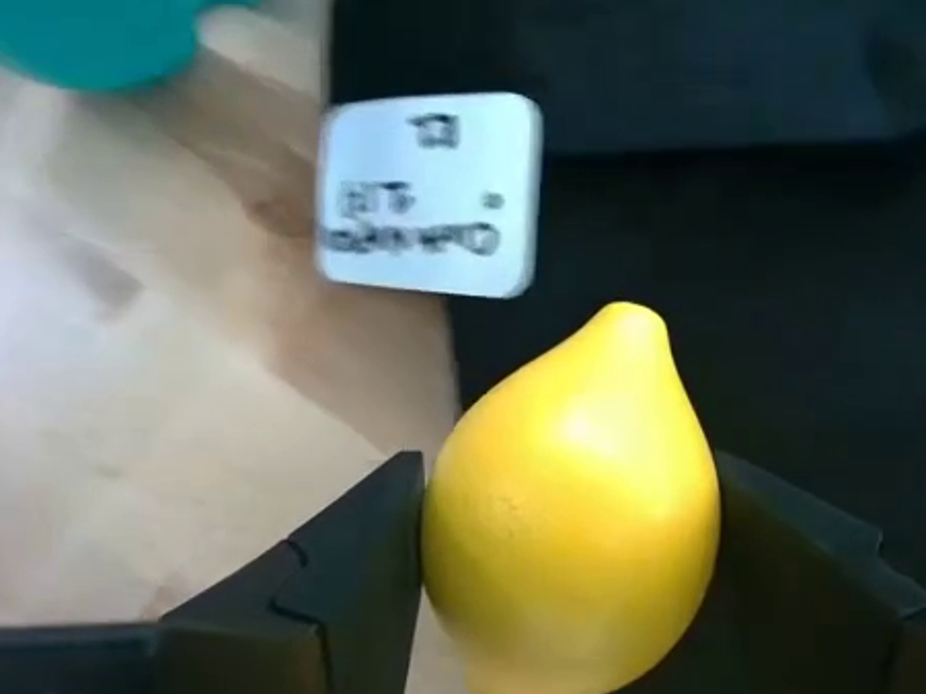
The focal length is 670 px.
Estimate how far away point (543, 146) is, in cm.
12.0
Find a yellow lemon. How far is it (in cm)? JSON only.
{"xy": [571, 504], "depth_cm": 8.4}
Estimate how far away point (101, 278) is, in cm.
15.2
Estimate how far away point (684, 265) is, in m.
0.121
